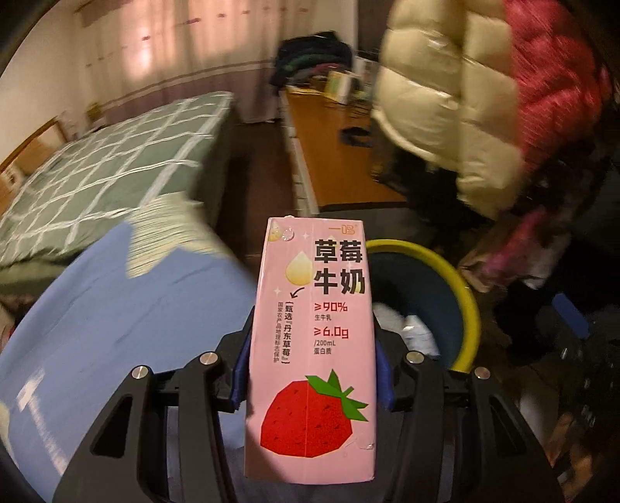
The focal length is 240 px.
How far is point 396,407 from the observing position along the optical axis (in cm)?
6.1

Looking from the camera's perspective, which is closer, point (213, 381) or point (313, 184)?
point (213, 381)

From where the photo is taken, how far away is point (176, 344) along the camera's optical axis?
0.192 metres

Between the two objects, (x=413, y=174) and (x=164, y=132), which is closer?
(x=413, y=174)

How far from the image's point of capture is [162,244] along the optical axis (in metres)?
0.258

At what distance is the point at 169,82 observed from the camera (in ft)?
5.959

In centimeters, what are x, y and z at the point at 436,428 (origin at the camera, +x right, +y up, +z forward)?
(3.3, -4.5, 4.3)

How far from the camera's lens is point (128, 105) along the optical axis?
5.956ft

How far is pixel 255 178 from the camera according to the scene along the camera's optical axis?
5.937 feet

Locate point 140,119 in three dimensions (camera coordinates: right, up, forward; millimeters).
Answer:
(-1358, 1106, 1341)

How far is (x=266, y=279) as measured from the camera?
0.102 metres

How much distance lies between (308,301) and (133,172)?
1034 mm

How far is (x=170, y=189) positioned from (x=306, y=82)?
1465 mm

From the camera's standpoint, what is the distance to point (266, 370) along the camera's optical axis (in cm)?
8.0

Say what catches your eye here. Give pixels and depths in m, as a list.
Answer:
- wooden desk (328, 155): 0.767 m
- yellow-rimmed trash bin (460, 285): 0.299 m
- blue cloth (116, 309): 0.202 m
- pink strawberry milk carton (311, 348): 0.086 m

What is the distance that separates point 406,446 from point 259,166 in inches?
82.66

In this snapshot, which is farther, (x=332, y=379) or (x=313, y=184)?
(x=313, y=184)

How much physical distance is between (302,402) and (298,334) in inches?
1.06
